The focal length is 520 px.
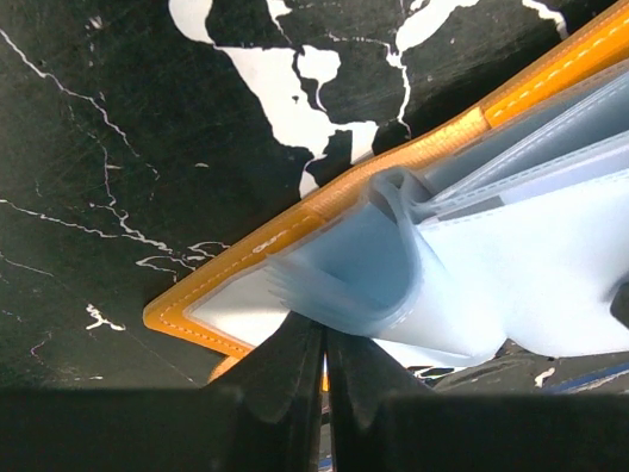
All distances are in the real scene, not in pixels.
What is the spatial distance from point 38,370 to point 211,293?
0.063m

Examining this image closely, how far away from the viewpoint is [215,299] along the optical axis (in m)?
0.138

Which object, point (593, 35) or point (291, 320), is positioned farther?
point (291, 320)

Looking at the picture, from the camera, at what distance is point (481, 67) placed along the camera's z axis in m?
0.099

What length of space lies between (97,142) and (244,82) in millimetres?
29

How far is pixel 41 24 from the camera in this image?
0.076 meters

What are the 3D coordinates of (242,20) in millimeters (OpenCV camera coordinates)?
(-11, -34, 82)

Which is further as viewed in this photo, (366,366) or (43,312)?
(43,312)

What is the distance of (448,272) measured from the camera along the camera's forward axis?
13.8 centimetres

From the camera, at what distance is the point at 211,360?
0.566ft

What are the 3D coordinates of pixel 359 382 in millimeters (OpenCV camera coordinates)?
(7, 23, 81)

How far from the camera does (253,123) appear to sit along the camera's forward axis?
9.8cm

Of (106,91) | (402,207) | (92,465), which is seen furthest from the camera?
(402,207)

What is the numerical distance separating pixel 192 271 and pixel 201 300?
0.035ft

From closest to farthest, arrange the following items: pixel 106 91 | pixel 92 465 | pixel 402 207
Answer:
pixel 92 465
pixel 106 91
pixel 402 207

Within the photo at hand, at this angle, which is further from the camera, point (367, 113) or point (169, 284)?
point (169, 284)

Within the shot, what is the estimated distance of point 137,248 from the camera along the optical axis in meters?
0.120

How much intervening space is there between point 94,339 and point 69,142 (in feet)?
0.241

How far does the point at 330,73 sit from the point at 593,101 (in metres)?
0.052

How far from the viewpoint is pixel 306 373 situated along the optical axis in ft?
0.282

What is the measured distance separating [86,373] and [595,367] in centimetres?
27.2

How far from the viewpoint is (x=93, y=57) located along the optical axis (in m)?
0.081

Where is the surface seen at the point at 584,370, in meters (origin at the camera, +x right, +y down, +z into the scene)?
(0.159, 0.079, 0.295)
